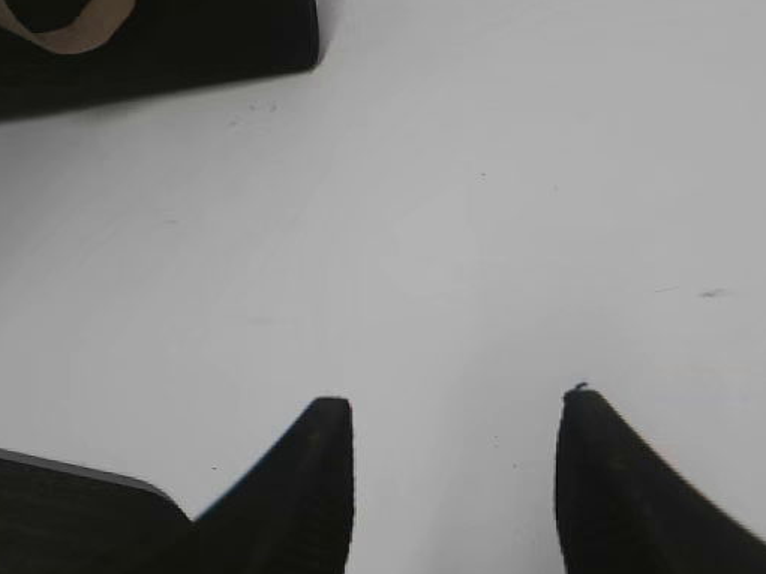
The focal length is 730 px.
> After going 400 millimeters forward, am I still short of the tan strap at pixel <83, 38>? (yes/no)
No
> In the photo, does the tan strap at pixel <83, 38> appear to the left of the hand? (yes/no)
Yes
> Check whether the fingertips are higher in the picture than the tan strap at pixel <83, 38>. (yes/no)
No
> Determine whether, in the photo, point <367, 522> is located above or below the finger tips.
Below
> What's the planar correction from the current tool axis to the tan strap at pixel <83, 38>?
197 millimeters left, then 37 millimeters up
